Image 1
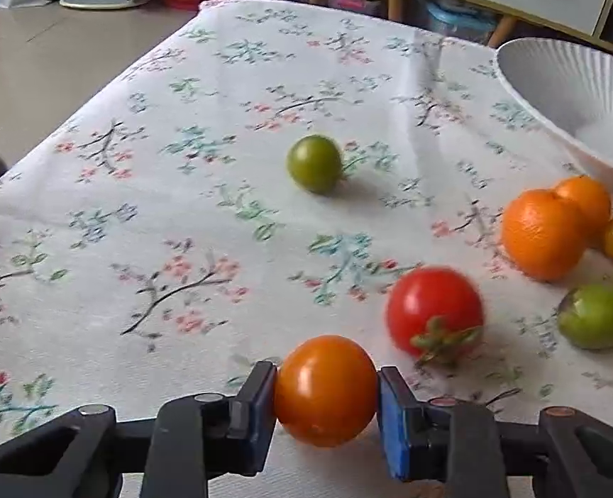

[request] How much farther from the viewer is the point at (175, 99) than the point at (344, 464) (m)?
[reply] Depth difference is 0.149 meters.
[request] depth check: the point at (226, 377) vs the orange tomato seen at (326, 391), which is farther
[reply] The point at (226, 377) is deeper.
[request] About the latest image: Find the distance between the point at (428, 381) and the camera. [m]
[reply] Somewhere near 0.188 meters.
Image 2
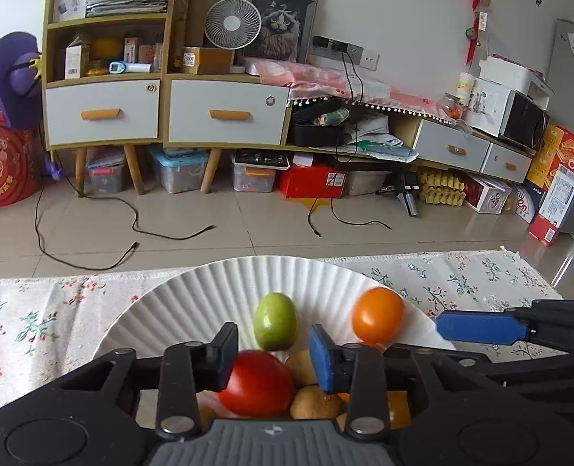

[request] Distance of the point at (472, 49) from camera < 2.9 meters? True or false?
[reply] True.
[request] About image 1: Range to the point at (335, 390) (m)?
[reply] That's 0.135 meters.
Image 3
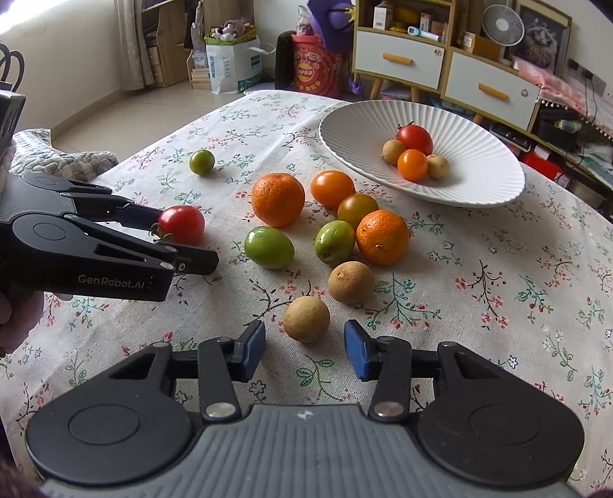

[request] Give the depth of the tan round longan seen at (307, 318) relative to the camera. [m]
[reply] Somewhere near 0.152 meters.
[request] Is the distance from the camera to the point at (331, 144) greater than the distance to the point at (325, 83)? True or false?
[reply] False.
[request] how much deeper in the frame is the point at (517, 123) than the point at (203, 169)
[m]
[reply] Something like 0.500 meters.
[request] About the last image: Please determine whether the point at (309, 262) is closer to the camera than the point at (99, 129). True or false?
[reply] True.
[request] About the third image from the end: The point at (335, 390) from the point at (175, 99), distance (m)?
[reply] I get 0.233 meters.
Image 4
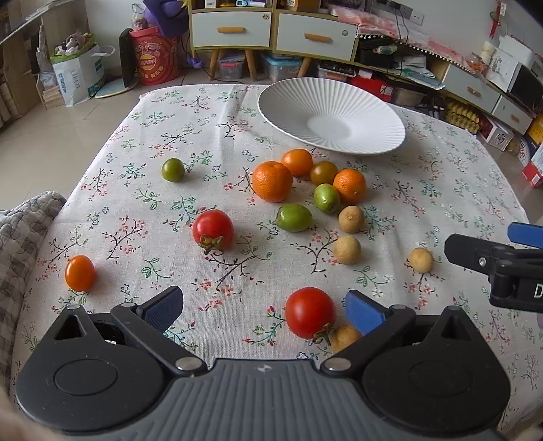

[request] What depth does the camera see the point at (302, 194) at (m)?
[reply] That's 0.278 meters.
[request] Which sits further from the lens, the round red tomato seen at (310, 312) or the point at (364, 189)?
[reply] The point at (364, 189), I'd say.
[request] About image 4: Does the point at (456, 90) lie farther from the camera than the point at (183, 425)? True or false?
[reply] True.
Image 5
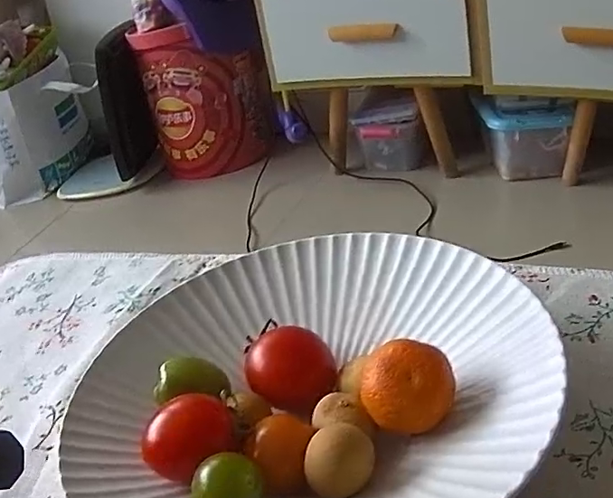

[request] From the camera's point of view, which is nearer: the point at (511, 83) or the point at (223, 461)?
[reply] The point at (223, 461) is closer to the camera.
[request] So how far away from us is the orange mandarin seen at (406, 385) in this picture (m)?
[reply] 0.248 meters.
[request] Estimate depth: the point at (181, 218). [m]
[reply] About 1.316 meters.
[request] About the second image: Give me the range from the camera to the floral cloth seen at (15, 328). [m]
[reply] About 0.167 meters.
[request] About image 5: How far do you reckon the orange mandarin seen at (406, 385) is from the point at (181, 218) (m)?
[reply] Best guess: 1.111 meters.
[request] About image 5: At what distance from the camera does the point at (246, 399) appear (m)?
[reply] 0.280 meters from the camera.
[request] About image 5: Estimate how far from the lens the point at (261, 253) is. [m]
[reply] Estimated at 0.360 meters.
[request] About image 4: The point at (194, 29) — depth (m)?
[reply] Maybe 0.852 meters.
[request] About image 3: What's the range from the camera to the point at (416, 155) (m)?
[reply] Approximately 0.235 meters.
